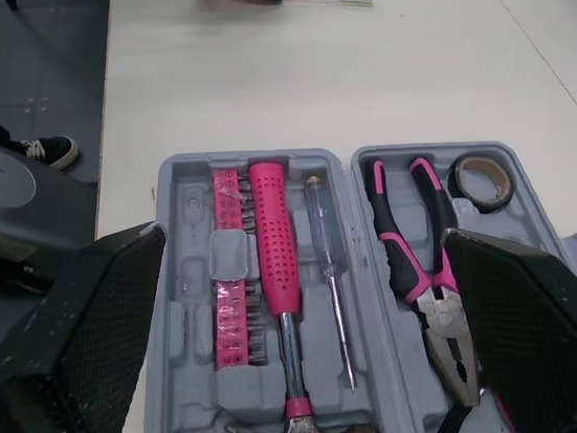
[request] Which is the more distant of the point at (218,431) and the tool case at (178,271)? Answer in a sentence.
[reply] Of the point at (218,431) and the tool case at (178,271), the more remote from the camera is the tool case at (178,271).
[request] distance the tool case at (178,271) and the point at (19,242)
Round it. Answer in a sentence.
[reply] The tool case at (178,271) and the point at (19,242) are 19 cm apart.
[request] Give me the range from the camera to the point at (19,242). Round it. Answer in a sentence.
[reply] The estimated depth of the point at (19,242) from the camera is 34 cm.
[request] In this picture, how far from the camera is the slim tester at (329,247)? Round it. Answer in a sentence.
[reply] From where the picture was taken, the slim tester at (329,247) is about 25 cm away.
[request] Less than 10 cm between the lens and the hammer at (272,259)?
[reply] no
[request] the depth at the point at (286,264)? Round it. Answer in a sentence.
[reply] Measured from the camera, the point at (286,264) is 24 cm away.
